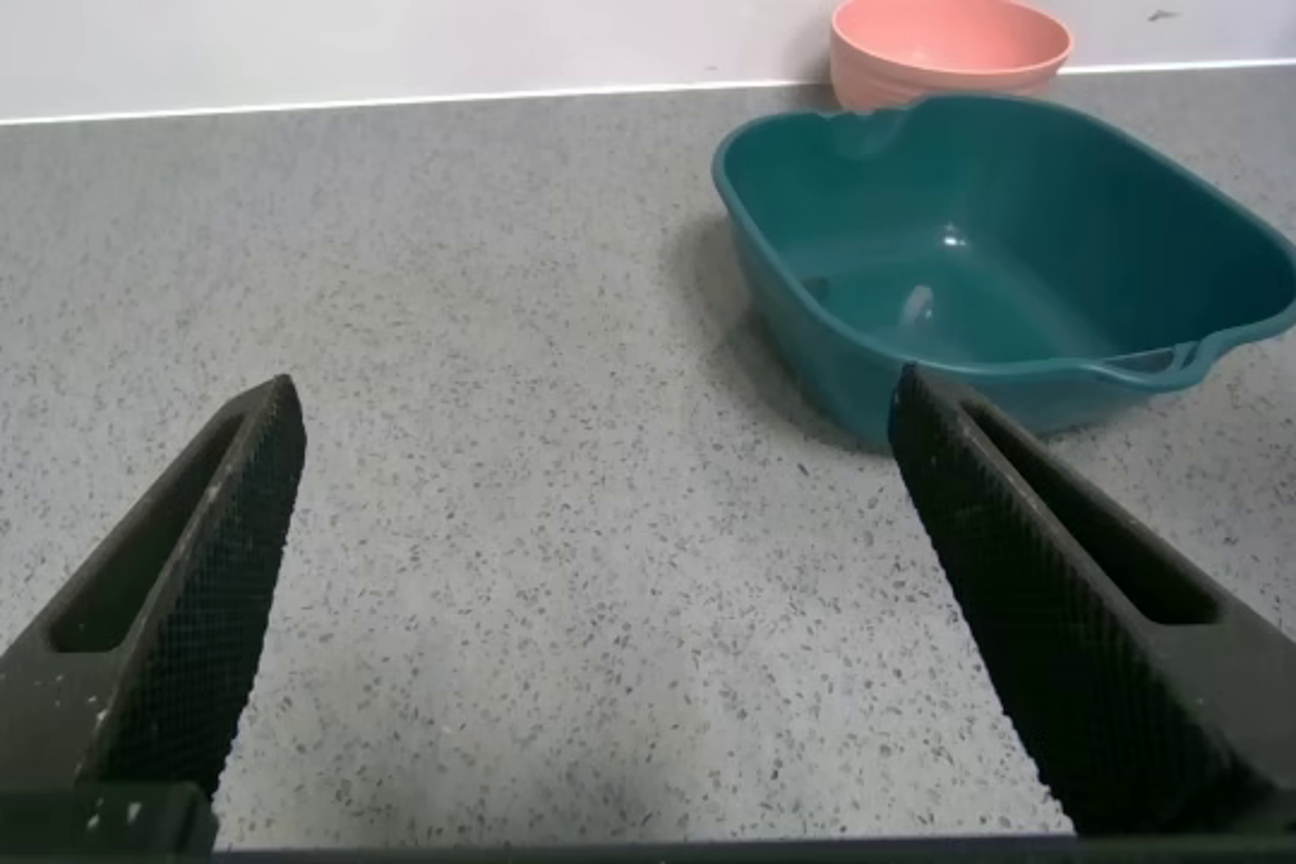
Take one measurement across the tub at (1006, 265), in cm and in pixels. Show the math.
Actual size ≈ 21.2 cm
Edges: (753, 290), (1280, 234)
Apparent size = √((1280 − 753)² + (290 − 234)²) = 530 px
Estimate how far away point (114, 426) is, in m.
0.361
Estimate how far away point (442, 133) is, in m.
0.559
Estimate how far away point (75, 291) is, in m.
0.434
